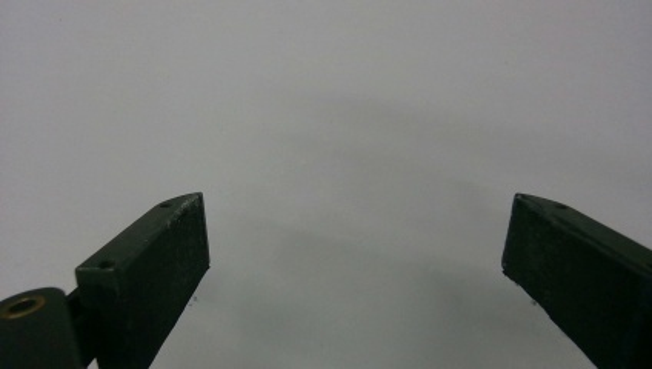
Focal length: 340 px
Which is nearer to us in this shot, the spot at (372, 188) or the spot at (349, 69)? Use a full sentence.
Of the spot at (372, 188) and the spot at (349, 69), the one in front from the camera's view is the spot at (372, 188).
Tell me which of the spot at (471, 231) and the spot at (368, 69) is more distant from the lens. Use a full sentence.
In this photo, of the spot at (471, 231) and the spot at (368, 69), the more distant one is the spot at (368, 69).
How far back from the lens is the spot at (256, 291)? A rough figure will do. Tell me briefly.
The scene depth at the spot at (256, 291) is 5in.
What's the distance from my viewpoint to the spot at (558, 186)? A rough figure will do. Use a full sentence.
The z-distance from the camera to the spot at (558, 186) is 5in.
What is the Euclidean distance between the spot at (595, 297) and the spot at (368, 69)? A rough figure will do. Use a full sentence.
distance from the spot at (595, 297) to the spot at (368, 69) is roughly 5in
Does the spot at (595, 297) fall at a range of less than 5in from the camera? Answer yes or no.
yes
